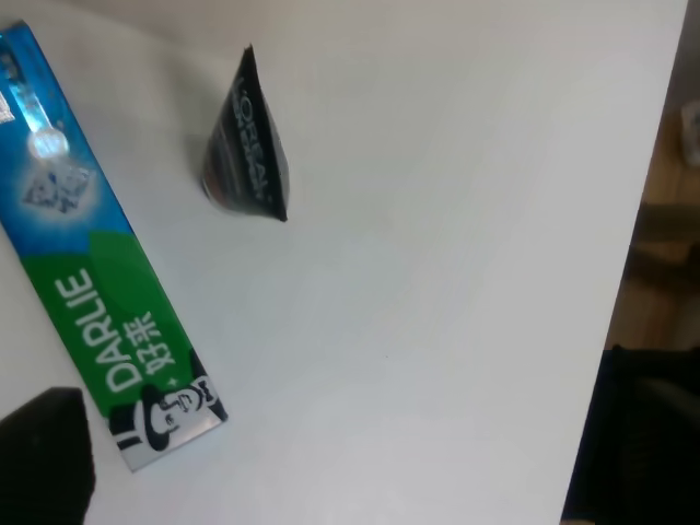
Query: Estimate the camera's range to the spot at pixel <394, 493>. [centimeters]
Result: About 42.6 centimeters
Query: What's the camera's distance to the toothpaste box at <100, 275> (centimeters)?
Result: About 34.4 centimeters
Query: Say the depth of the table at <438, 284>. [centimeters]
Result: About 43.7 centimeters
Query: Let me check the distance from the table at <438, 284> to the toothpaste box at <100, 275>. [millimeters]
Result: About 211 millimeters
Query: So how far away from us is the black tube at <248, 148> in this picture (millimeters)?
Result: About 300 millimeters
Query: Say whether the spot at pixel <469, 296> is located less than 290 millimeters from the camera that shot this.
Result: No
